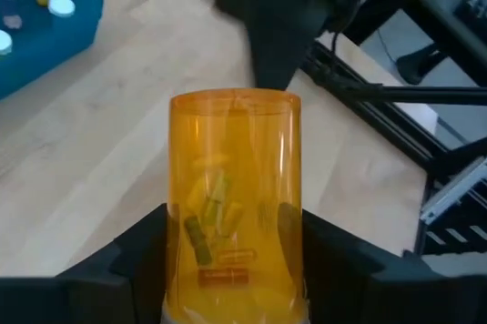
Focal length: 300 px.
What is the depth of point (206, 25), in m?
0.50
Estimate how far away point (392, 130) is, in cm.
54.7
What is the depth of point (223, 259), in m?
0.08
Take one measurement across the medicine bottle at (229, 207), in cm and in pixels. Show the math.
Physical size ≈ 3.9 cm
Opposite edges: (167, 207), (301, 207)
Size in the image = 301 - 167 = 134 px
